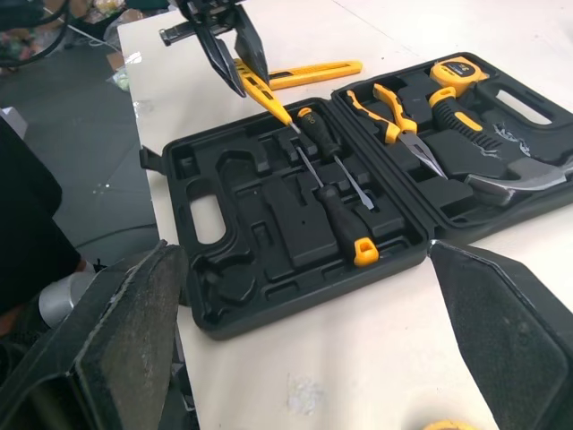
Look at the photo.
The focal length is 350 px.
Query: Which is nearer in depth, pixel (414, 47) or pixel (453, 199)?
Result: pixel (453, 199)
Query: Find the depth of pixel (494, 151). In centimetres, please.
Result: 31.4
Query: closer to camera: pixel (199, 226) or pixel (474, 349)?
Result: pixel (474, 349)
